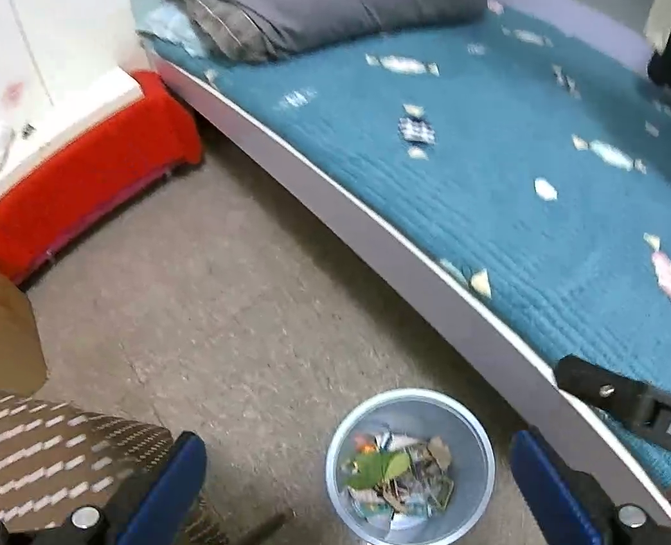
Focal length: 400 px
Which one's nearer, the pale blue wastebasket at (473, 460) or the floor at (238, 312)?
The pale blue wastebasket
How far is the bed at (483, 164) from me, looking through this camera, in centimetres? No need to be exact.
~61 centimetres
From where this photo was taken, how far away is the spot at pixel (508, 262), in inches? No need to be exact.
~19 inches
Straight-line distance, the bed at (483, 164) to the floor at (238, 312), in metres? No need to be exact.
~0.67 metres
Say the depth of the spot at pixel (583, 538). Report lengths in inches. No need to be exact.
~2 inches
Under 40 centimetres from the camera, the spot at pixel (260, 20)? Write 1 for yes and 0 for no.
0
